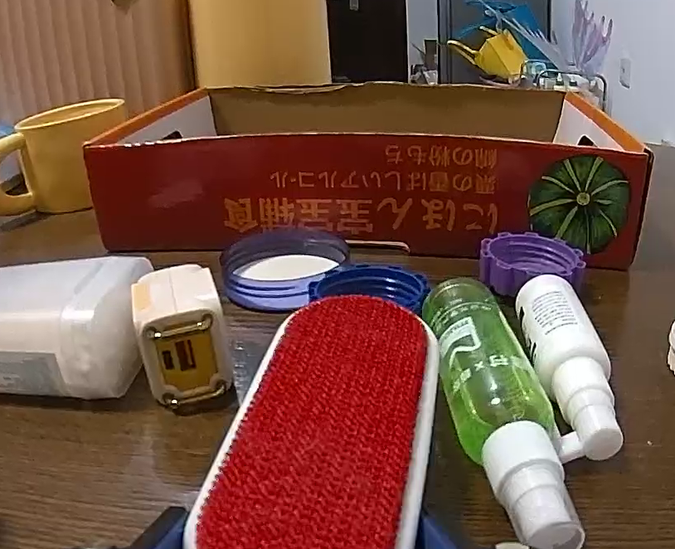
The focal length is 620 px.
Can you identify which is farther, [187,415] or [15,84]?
[15,84]

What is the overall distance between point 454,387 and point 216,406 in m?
0.09

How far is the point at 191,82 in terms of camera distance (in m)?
0.61

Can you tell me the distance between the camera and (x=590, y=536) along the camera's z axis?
0.16 m

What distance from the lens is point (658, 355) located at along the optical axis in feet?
0.83

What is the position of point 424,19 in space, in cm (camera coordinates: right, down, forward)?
(66.5, -194.0, 435.7)

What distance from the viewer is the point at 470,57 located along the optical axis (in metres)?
2.75

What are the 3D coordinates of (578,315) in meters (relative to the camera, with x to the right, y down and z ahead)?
(0.094, 0.014, 0.229)

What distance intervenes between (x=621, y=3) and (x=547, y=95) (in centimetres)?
161.6

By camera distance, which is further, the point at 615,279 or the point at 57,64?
the point at 57,64

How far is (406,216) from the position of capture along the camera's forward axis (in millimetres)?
338

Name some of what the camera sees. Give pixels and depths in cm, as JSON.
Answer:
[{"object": "lint brush", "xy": [320, 465], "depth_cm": 13.1}]

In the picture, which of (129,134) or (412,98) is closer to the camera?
(129,134)

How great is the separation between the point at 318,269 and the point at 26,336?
0.503 feet

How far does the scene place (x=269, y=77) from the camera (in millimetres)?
579

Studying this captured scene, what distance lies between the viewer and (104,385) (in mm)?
224

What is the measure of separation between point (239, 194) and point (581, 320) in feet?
0.66

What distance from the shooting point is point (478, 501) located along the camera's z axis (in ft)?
0.59
